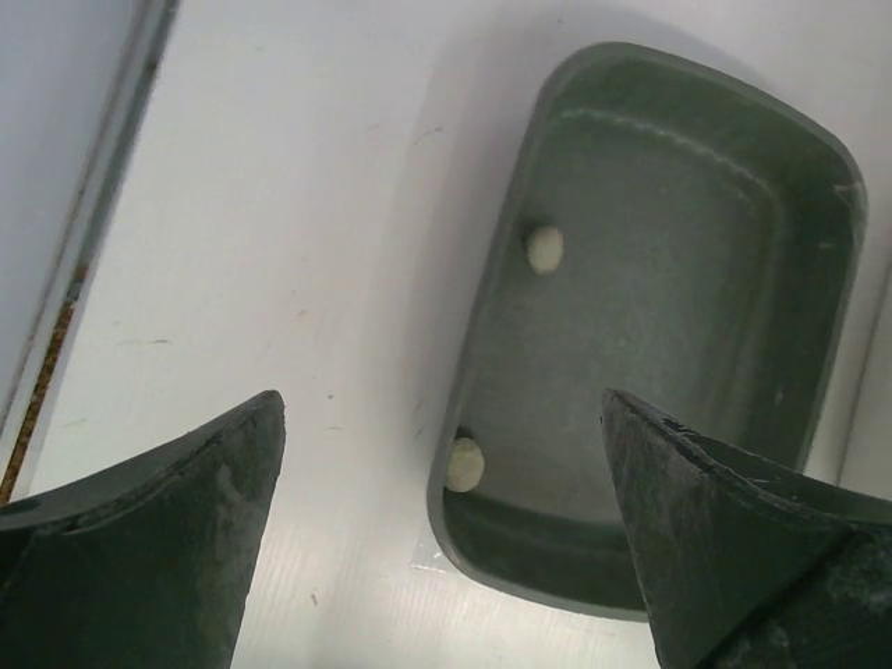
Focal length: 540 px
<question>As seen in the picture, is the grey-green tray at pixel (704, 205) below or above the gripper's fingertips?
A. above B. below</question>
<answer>A.</answer>
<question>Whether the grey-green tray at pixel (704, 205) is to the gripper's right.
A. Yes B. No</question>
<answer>A.</answer>
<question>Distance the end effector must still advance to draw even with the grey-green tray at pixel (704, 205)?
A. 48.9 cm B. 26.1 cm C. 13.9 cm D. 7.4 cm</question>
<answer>B.</answer>
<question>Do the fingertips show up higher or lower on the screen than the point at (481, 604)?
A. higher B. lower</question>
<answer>A.</answer>
